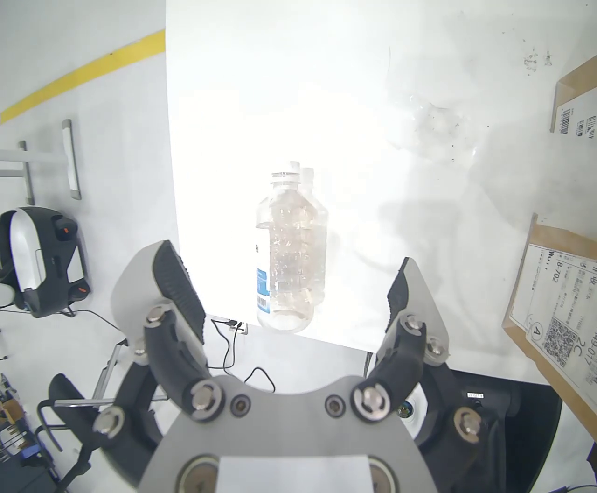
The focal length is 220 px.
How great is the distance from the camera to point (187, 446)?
5.1 centimetres

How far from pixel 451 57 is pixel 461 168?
0.328 ft

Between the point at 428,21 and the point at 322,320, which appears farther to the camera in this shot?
the point at 322,320

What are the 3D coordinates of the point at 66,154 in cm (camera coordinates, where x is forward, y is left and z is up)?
(128.5, 139.2, 58.2)

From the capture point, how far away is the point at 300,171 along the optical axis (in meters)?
0.254

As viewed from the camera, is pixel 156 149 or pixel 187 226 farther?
pixel 156 149

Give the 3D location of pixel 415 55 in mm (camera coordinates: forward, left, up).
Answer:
(193, -116, 178)

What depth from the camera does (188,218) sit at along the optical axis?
12.80 inches

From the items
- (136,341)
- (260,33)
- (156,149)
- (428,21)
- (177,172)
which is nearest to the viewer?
(136,341)

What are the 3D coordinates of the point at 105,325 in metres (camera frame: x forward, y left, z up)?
(1.496, 1.293, -0.536)

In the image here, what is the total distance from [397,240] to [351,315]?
10.5 cm

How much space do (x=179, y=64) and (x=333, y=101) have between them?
0.214 m

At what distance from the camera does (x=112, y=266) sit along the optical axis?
1.345 meters

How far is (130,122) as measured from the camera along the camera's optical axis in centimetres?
108.6

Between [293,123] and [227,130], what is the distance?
0.087m

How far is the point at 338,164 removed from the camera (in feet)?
0.782

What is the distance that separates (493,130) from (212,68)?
309 millimetres

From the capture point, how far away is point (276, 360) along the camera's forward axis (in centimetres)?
108.8

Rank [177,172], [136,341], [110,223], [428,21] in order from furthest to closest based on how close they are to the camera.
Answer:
[110,223]
[177,172]
[428,21]
[136,341]

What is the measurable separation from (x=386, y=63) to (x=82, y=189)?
1773 mm

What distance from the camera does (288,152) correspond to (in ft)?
0.832

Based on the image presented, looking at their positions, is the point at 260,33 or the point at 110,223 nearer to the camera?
the point at 260,33

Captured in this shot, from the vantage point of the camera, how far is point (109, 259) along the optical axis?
4.405 feet
